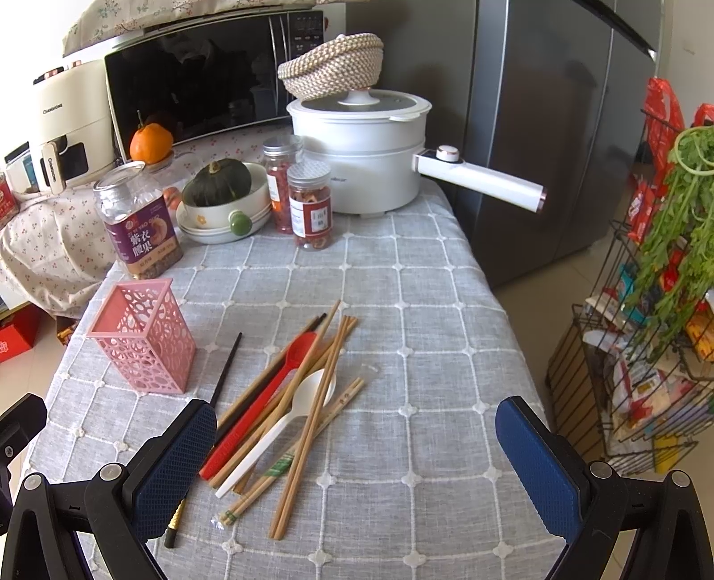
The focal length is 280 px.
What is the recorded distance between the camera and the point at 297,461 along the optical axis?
25.1 cm

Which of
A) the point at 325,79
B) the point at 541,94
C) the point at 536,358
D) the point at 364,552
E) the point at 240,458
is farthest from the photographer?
the point at 536,358

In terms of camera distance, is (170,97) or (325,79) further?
(170,97)

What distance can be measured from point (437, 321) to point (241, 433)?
0.25 metres

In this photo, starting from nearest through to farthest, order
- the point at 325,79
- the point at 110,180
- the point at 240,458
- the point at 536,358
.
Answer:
the point at 240,458
the point at 110,180
the point at 325,79
the point at 536,358

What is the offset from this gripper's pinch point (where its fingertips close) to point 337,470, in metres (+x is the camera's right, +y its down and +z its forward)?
(-0.020, 0.109, 0.126)

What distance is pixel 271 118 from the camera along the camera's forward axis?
61.6cm

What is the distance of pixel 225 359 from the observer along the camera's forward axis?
340 mm

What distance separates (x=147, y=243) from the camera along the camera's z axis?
40.0 centimetres

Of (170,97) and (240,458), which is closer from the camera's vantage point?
(240,458)

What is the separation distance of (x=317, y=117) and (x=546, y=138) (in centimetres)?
49.5

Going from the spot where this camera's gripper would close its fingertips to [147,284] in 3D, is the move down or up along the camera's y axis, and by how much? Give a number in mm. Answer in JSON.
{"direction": "up", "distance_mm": 52}

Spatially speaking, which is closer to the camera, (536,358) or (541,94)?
(541,94)

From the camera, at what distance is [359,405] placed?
30.4cm

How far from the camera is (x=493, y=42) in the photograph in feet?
1.28

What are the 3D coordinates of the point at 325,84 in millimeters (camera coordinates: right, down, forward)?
(-51, -325, 417)

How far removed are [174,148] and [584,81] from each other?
0.93 metres

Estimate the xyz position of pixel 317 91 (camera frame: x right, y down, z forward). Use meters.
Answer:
(-0.064, -0.321, 0.431)

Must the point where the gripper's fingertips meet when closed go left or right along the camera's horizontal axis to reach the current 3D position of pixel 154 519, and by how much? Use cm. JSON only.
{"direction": "left", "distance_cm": 5.1}

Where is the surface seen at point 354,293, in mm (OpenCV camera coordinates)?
(-5, -8, 415)

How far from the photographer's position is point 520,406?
3.71 inches

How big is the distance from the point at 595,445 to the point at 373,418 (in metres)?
0.37

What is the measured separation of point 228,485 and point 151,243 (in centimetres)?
35.5

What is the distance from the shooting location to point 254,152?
68.0 centimetres

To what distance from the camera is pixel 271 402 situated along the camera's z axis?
296mm

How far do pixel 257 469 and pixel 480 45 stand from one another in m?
0.69

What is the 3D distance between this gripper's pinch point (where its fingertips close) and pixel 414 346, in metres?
0.23
